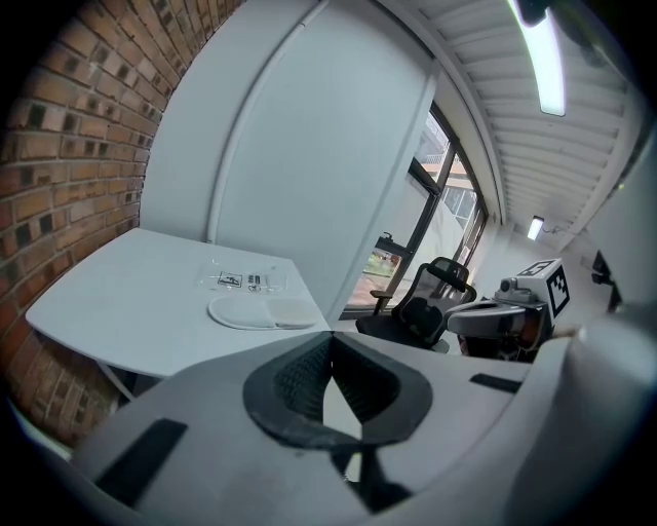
Quick one: the point at [218, 344] nearer the lens than the point at [383, 330]? Reply YES or NO.
YES.

Which object has the greater depth, the point at [408, 247] or the point at [333, 278]? Reply in plain English.
Comparing the point at [333, 278] and the point at [408, 247], the more distant object is the point at [408, 247].

the depth at the point at [386, 329]? I need it in cm. Reply in plain English.
The depth of the point at [386, 329] is 108.8 centimeters.

Which of the two, the point at [415, 314] or the point at [373, 137], is further from the camera? Reply in plain English.
Of the point at [415, 314] and the point at [373, 137], the camera is farther from the point at [415, 314].

The point at [373, 137] and the point at [333, 278]: distance? I need it in cm. Reply in plain English.
Taking depth into account, the point at [373, 137] and the point at [333, 278] are 95.9 centimeters apart.

What's the distance between the point at [383, 330] and the point at [386, 329]? I need it in cm. Reply in plain English.
The distance of the point at [383, 330] from the point at [386, 329] is about 4.6 centimeters.

